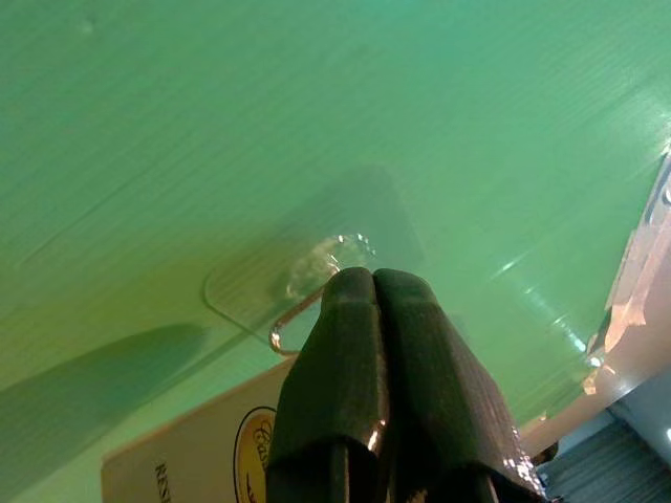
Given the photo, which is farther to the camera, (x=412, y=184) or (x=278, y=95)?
(x=412, y=184)

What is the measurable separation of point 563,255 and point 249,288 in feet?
0.557

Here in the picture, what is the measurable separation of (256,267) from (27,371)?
5.8cm

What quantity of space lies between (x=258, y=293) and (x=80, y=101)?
6.6 centimetres

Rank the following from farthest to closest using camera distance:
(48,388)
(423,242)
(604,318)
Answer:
(604,318), (423,242), (48,388)

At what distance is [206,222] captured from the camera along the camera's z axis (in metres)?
0.094

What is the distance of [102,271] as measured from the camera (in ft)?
0.297

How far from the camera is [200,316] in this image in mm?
115

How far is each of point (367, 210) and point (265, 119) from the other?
0.135 ft

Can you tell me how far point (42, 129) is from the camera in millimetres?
68

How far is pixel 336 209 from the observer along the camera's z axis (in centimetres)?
11.0

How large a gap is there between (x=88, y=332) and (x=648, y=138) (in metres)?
0.203

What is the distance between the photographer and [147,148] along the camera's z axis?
0.254 ft

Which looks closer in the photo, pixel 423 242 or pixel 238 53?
pixel 238 53

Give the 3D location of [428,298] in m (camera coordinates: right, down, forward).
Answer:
(0.018, 0.010, 0.089)

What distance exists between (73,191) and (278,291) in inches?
2.35

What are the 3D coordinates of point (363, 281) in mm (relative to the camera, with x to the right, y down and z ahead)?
(5, 7, 97)

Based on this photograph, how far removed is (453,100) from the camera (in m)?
0.103

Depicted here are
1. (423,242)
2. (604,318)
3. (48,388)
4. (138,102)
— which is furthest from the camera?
(604,318)

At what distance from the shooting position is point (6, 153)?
6.7 centimetres

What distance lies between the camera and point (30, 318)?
90 mm

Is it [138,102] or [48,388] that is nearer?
[138,102]

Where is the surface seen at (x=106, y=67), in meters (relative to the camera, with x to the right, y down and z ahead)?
(-0.036, -0.028, 0.066)
